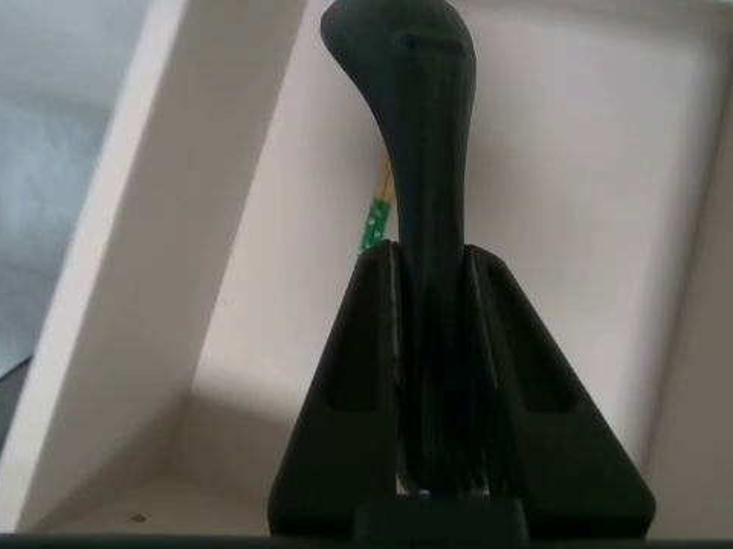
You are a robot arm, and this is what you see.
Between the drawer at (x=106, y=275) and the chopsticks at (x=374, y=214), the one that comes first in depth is the drawer.
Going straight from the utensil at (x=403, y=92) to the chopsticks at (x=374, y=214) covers 23.8 cm.
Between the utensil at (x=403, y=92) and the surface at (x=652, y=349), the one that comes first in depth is the utensil at (x=403, y=92).
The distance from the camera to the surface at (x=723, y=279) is 28.9 cm.
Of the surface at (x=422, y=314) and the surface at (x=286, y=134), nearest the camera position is the surface at (x=422, y=314).
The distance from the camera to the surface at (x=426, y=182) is 12.3 cm.
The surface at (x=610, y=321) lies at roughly 34.4 cm from the camera.
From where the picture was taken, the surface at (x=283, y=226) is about 37.8 cm away.
